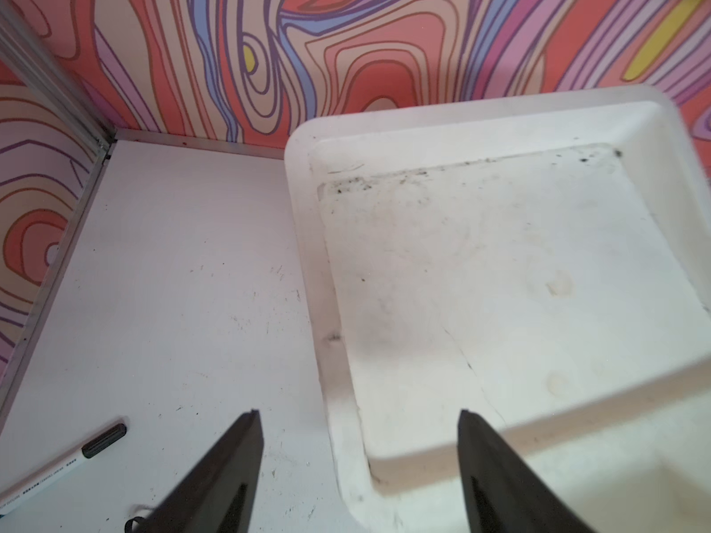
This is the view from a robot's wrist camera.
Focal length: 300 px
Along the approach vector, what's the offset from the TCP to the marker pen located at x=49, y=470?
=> 0.127 metres
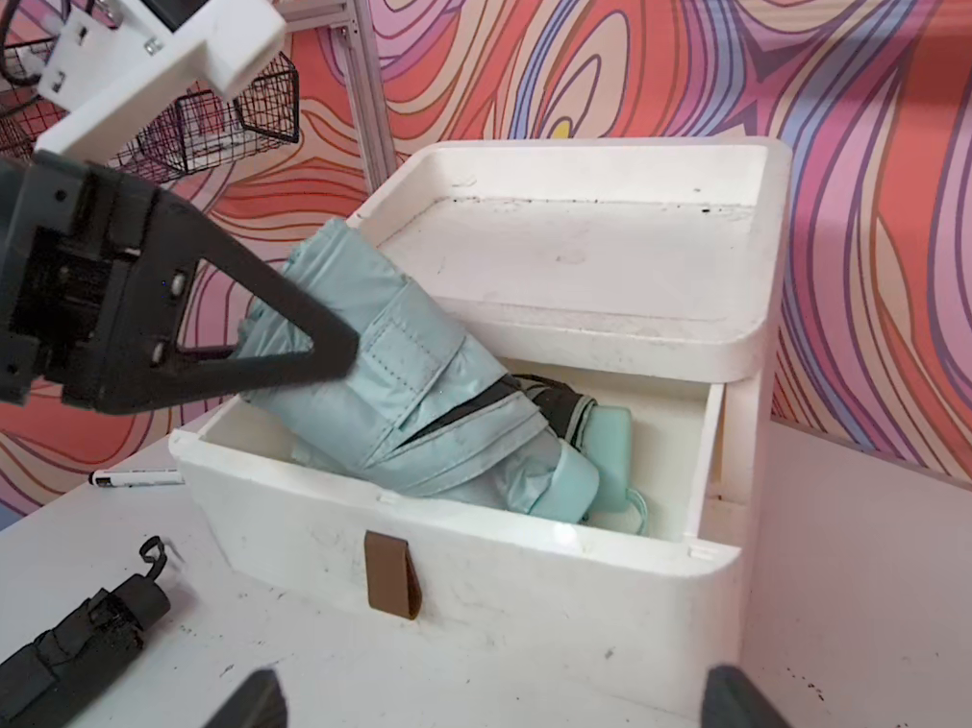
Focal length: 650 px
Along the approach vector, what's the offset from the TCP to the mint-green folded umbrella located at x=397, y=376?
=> 0.153 metres
